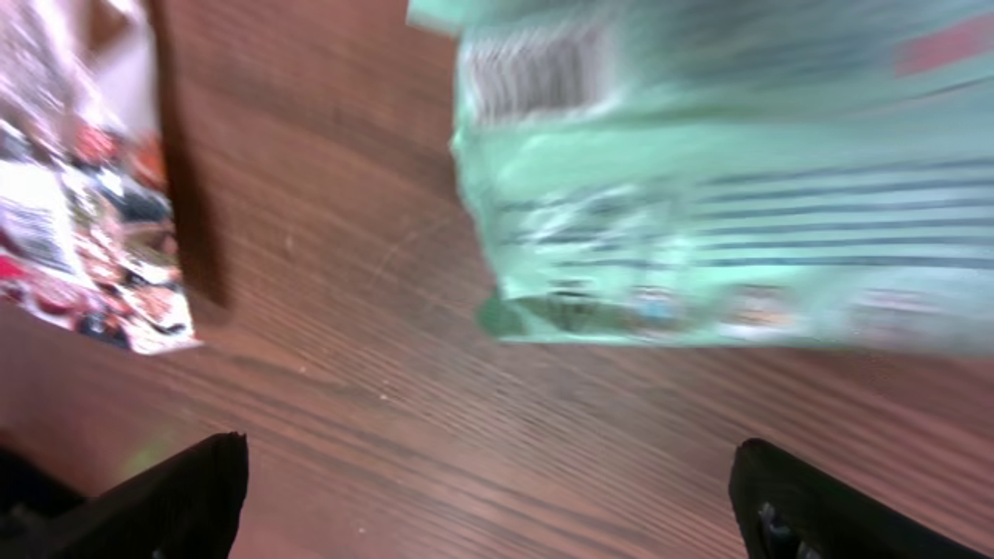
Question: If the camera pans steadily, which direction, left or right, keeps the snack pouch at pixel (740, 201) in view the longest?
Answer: right

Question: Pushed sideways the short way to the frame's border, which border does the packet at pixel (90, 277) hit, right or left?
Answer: left

